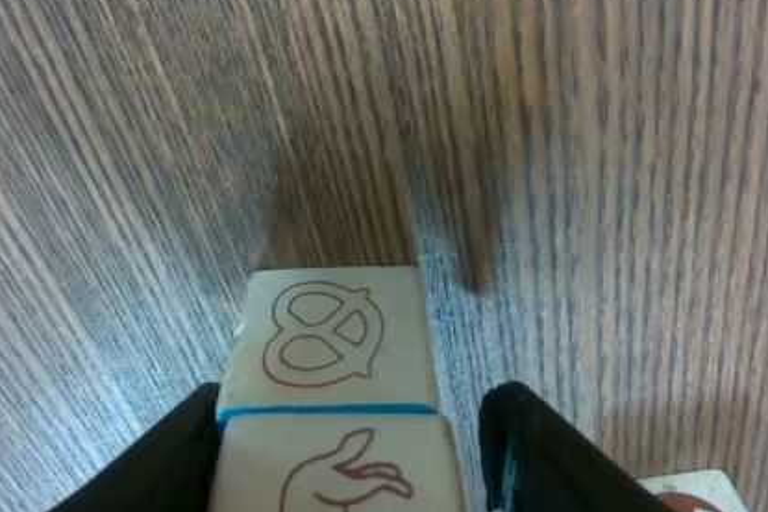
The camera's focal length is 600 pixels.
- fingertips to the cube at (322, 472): 1in
